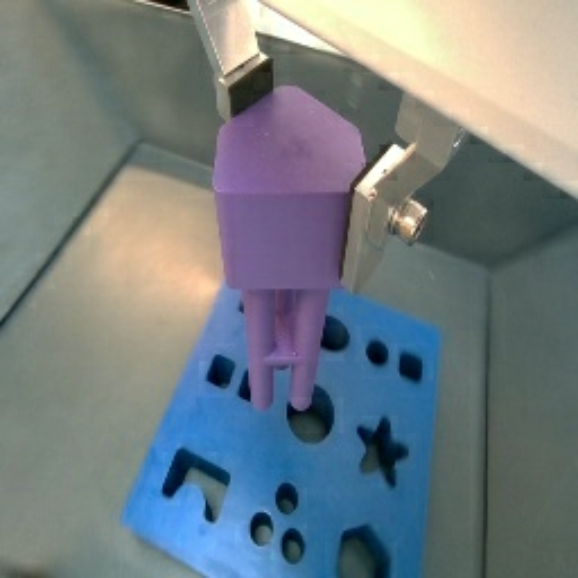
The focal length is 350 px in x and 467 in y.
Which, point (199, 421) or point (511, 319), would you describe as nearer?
point (199, 421)

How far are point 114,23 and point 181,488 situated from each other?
44.2 centimetres

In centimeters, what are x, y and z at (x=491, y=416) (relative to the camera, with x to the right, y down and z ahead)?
(21.3, 9.8, 35.7)

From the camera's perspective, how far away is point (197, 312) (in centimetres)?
41.3

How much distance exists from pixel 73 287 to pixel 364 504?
1.225ft

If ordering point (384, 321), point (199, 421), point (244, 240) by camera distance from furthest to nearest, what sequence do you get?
1. point (384, 321)
2. point (199, 421)
3. point (244, 240)

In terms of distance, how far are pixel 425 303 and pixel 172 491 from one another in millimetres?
319

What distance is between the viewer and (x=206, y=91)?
463mm

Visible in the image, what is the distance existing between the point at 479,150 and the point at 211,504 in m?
0.387

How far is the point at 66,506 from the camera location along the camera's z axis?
0.318 meters

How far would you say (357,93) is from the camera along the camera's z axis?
405mm

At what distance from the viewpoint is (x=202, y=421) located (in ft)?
1.005

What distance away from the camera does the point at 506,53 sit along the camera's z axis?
61 millimetres

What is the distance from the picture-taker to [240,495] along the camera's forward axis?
0.921 feet

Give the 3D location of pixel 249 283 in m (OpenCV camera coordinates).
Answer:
(-0.013, -0.002, 0.139)

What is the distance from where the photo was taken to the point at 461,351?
0.400 m

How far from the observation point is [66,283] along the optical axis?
426 millimetres

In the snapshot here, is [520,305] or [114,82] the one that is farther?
[114,82]

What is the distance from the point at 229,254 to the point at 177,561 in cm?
26.2

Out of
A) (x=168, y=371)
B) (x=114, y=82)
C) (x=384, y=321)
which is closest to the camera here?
(x=384, y=321)

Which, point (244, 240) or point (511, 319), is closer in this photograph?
point (244, 240)

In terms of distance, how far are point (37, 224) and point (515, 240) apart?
0.584m

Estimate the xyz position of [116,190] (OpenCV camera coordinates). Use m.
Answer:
(-0.237, -0.105, 0.499)
